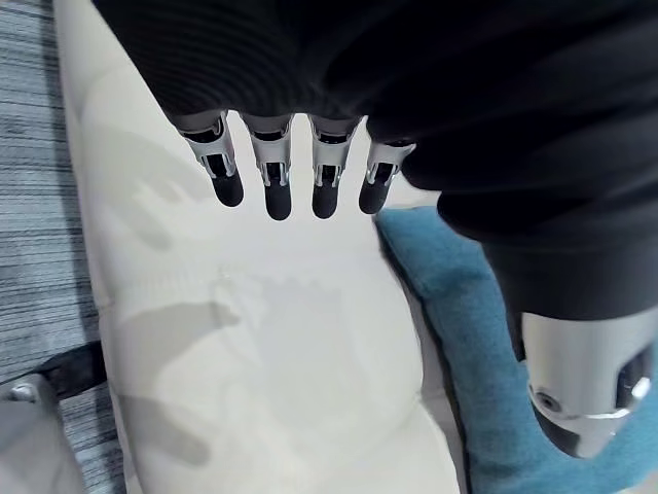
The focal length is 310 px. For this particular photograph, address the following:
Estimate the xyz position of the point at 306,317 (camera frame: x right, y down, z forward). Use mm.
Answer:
(-32, 64, 327)

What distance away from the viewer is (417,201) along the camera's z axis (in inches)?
17.60

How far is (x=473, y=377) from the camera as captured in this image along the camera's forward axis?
1.205 ft

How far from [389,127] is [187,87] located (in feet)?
0.16

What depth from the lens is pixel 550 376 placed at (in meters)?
0.11

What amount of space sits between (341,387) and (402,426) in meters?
0.10

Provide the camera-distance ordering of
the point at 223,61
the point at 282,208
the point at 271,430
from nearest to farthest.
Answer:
the point at 223,61
the point at 282,208
the point at 271,430

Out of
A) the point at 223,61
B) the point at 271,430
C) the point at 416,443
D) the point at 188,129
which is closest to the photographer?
the point at 223,61

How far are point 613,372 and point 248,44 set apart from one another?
132 millimetres

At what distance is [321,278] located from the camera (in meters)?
0.34

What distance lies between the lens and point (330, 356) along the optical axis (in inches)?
12.78

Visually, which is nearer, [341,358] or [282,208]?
[282,208]

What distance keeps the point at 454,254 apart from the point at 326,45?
1.206 feet

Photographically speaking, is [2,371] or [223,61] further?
[2,371]

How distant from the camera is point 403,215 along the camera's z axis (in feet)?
1.32

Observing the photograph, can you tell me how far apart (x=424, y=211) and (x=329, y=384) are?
0.25 metres

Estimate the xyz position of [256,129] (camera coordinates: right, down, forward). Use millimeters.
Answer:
(-31, -48, 118)

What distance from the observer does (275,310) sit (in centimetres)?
32.7

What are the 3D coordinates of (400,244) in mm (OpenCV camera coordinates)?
(80, -16, 396)

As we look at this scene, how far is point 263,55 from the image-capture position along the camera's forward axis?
0.07 m

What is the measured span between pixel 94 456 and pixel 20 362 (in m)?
0.20

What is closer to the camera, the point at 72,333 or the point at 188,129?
the point at 188,129

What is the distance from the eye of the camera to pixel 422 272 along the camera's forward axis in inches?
15.50
